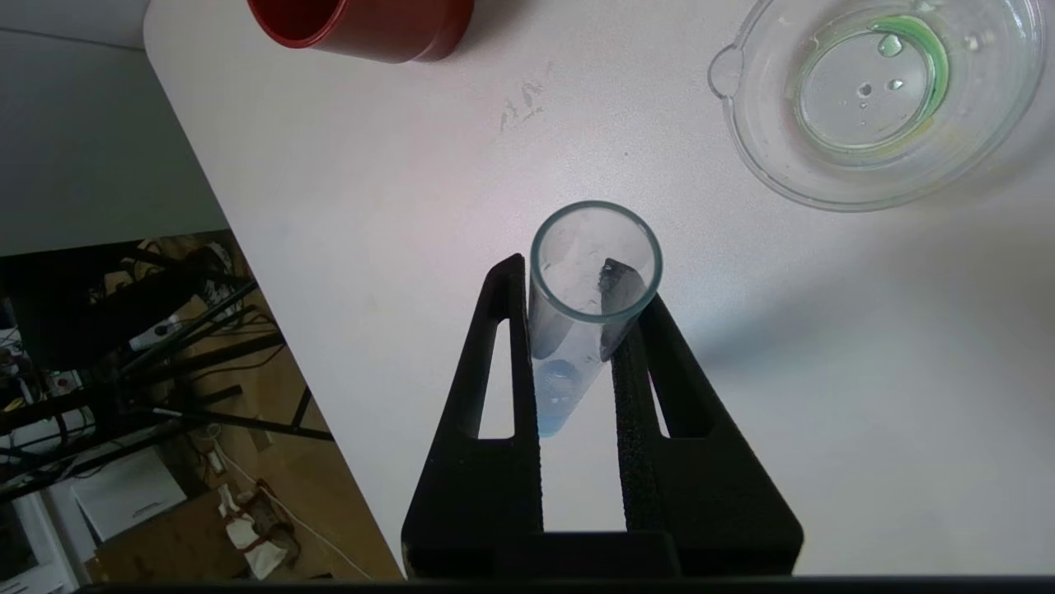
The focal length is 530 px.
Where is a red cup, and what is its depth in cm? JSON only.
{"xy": [363, 29], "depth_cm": 24.2}
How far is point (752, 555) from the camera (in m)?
0.066
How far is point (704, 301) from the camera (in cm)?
25.8
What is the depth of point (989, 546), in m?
0.215
